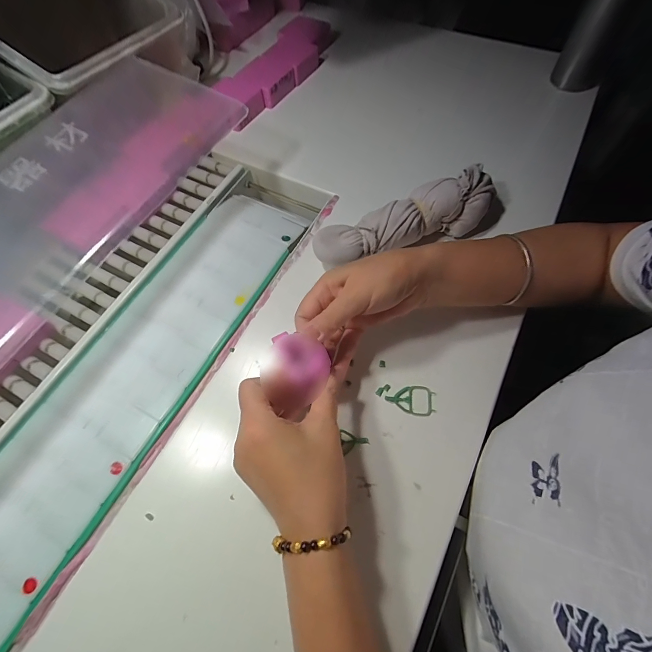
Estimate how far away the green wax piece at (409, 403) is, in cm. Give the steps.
Edges: (384, 399), (433, 399)
Actual size: about 4.6 cm
Size in pixels = 433 - 384 = 49 px
Focal length: about 340 px
Distance from the camera = focal length * actual size / size in pixels = 340 * 4.6 / 49 = 31.9 cm
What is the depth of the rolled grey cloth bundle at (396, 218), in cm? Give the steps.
Edges: (319, 259), (495, 189)
Actual size: about 21.4 cm
Size in pixels = sqrt((495 - 319)^2 + (259 - 189)^2) = 189 px
Distance from the camera = focal length * actual size / size in pixels = 340 * 21.4 / 189 = 38.5 cm
